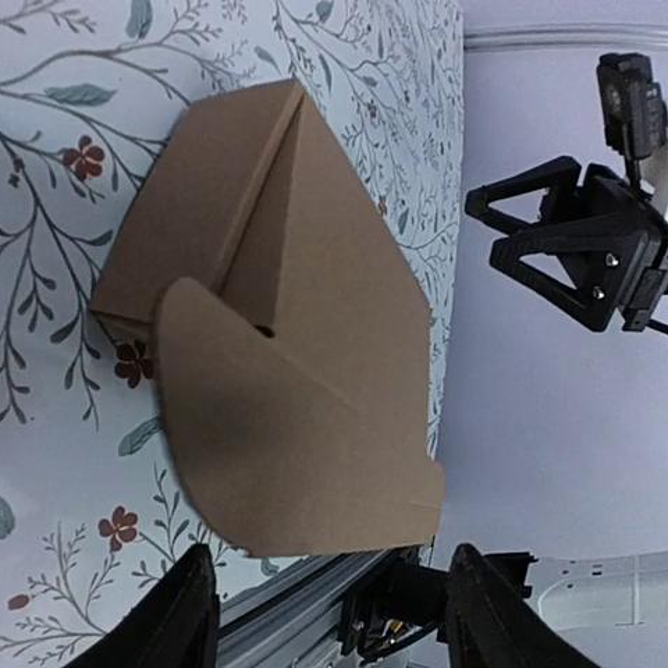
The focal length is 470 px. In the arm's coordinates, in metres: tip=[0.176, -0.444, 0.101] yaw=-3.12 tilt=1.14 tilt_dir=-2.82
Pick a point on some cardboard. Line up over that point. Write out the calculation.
Cardboard: at (256, 258)
Where the gripper would land: (65, 464)
Gap right in the image ≈ 0.030 m
Gap up in the image ≈ 0.064 m
Image right, in the arm's axes = (cos(yaw), sin(yaw)) = (cos(-3.12), sin(-3.12)) = (-1.000, -0.022)
Image up, in the arm's axes = (-sin(yaw), cos(yaw)) = (0.022, -1.000)
Move = gap right × image right + gap up × image up = 0.030 × (-1.000, -0.022) + 0.064 × (0.022, -1.000) = (-0.029, -0.065) m
Target = tip + move = (0.176, -0.444) + (-0.029, -0.065) = (0.147, -0.509) m
Distance to move = √((-0.029)² + (-0.065)²) = 0.071 m
Lined up before the move (within 0.02 m)? 0.071 ≥ 0.02, so no
